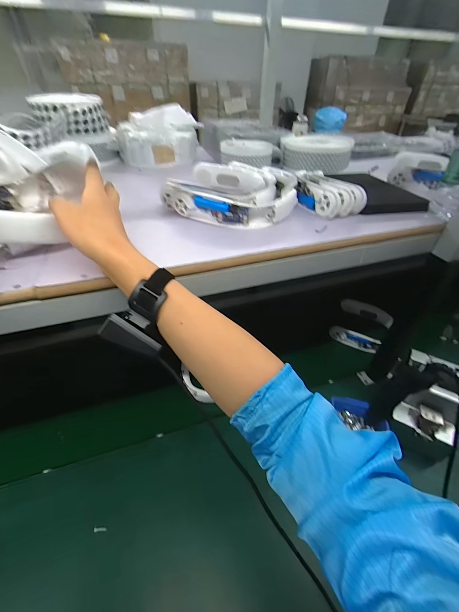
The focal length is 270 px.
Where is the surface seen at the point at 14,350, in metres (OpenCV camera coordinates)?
(-0.664, 0.137, 0.833)

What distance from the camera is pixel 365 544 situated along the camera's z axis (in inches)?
7.84

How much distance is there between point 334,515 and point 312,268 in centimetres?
34.2

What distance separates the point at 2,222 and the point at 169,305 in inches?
10.03

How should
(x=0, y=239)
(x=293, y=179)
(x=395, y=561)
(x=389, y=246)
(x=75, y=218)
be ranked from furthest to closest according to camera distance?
(x=293, y=179) > (x=389, y=246) > (x=0, y=239) > (x=75, y=218) > (x=395, y=561)

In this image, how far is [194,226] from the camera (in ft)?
1.663

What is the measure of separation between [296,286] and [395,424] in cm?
70.0

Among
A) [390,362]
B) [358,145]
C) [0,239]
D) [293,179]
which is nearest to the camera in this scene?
[0,239]

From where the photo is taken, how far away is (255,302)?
1.413m

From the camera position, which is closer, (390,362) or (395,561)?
(395,561)

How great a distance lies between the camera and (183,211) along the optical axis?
1.683 ft

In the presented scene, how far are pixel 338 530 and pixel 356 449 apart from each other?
0.204 feet

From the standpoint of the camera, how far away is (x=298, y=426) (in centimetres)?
25.8

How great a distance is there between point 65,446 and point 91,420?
0.090m

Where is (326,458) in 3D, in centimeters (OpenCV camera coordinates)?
(8.4, 13.2, 23.2)

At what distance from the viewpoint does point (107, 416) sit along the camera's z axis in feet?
2.832

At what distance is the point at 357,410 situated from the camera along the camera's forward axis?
0.653 metres

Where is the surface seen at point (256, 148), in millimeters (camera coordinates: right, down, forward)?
(72, -425, 730)

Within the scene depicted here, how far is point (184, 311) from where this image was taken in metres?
0.299

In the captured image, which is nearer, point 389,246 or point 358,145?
point 389,246

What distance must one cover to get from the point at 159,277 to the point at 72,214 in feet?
0.415

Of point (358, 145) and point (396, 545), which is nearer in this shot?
point (396, 545)

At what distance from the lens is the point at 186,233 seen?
492mm
